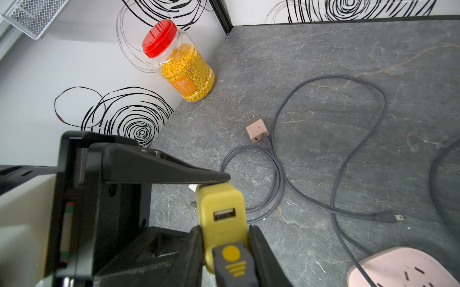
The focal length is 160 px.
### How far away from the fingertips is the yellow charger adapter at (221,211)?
around 0.7in

